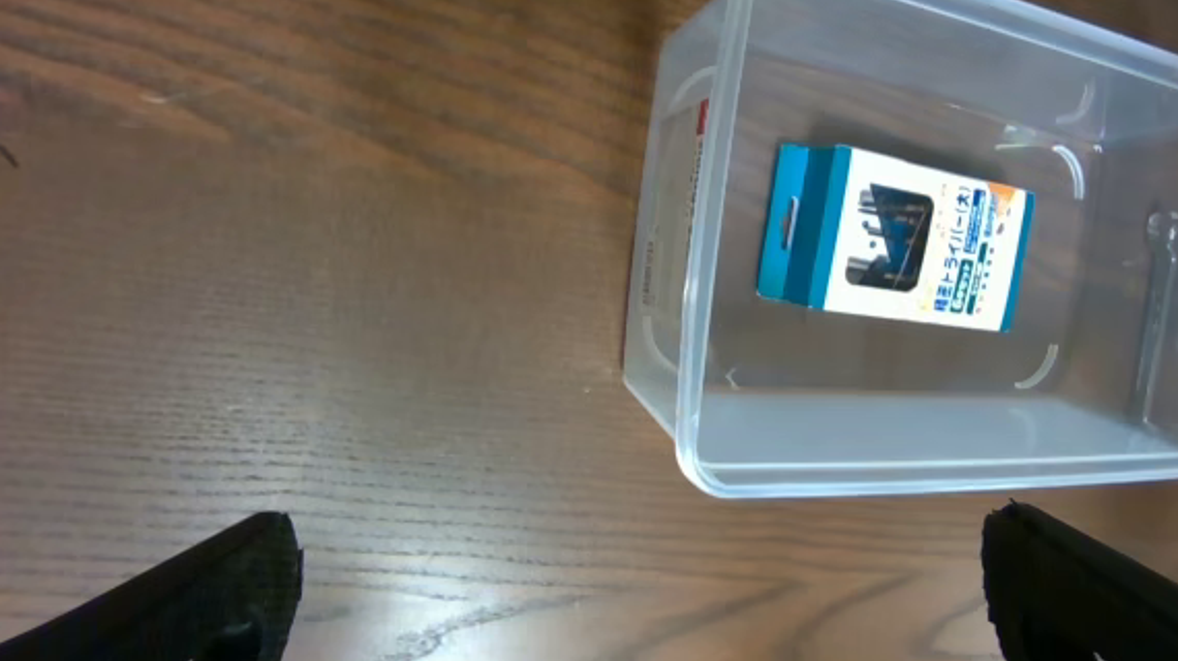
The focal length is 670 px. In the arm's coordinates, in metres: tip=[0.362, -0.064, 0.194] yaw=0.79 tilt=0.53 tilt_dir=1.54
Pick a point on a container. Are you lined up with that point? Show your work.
Container: at (850, 50)
Spot straight below the gripper: (472, 333)
Error right in the picture ≈ 0.160 m
Error up in the picture ≈ 0.124 m
Picture right, in the arm's axes = (cos(yaw), sin(yaw)) = (cos(0.79), sin(0.79)) = (0.704, 0.710)
Picture up, in the arm's axes = (-sin(yaw), cos(yaw)) = (-0.710, 0.704)
Move = error right × picture right + error up × picture up = 0.160 × (0.704, 0.710) + 0.124 × (-0.710, 0.704) = (0.025, 0.201) m
New position = tip + move = (0.362, -0.064) + (0.025, 0.201) = (0.387, 0.137) m
Length of the move = √(0.025² + 0.201²) = 0.203 m
Lined up (within 0.02 m)? 0.203 ≥ 0.02, so no
